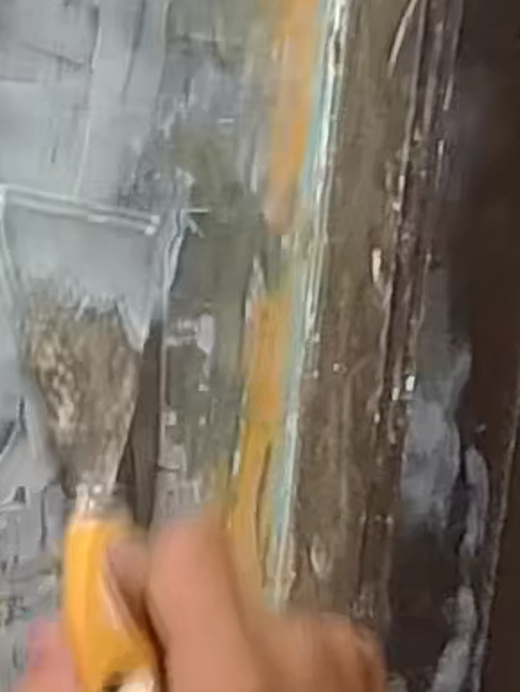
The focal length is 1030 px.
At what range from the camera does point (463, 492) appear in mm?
435

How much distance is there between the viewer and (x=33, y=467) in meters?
0.355

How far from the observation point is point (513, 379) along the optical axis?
43.5 centimetres

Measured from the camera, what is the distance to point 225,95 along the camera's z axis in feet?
1.273

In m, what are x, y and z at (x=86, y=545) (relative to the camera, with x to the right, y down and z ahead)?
(-0.051, 0.059, 0.303)

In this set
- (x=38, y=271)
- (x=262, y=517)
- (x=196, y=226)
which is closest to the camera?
(x=38, y=271)

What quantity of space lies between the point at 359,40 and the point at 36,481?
0.670 ft

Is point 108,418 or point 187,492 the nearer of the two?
point 108,418

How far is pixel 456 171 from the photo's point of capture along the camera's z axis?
39.4cm

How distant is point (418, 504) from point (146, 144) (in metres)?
0.174

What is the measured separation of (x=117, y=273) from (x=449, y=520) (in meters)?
0.186

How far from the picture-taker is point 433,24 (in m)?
0.386

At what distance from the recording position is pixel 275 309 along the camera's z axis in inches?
16.36

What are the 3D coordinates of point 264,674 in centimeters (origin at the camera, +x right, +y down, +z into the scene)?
(0.1, 8.6, 26.4)

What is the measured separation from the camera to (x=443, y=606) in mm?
440

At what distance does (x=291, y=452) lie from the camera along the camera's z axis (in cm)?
43.1

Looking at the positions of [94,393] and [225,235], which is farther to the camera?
[225,235]

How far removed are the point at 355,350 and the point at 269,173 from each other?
0.075 m

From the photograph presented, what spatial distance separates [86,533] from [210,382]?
0.110 metres

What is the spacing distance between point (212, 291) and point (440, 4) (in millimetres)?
131

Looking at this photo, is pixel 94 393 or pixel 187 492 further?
pixel 187 492

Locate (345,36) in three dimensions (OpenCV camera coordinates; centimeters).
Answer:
(3.3, -11.7, 41.1)

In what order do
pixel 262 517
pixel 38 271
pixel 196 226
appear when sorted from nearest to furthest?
pixel 38 271, pixel 196 226, pixel 262 517
